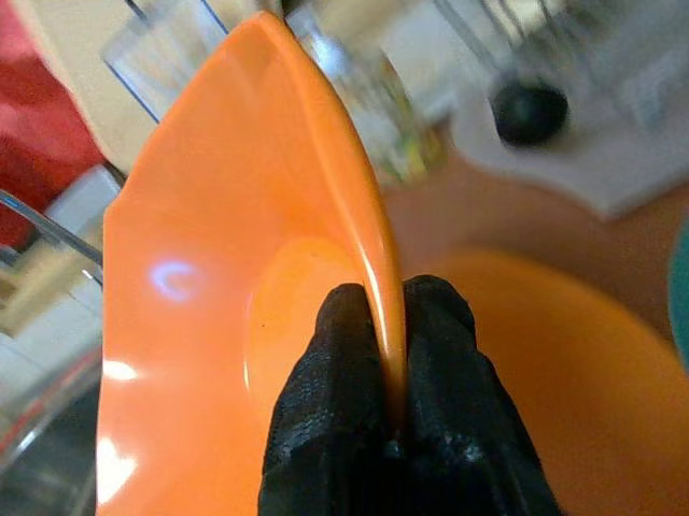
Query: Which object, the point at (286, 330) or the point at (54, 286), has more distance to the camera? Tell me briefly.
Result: The point at (54, 286) is further.
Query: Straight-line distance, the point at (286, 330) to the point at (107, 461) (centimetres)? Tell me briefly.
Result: approx 10.8 centimetres
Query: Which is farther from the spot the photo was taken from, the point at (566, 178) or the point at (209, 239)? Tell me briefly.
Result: the point at (566, 178)
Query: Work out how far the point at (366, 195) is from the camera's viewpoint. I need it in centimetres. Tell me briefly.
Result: It's 7.5 centimetres away.
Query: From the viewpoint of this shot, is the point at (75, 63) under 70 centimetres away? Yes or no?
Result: yes
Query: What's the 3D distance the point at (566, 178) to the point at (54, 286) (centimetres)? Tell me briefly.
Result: Approximately 75.4 centimetres.
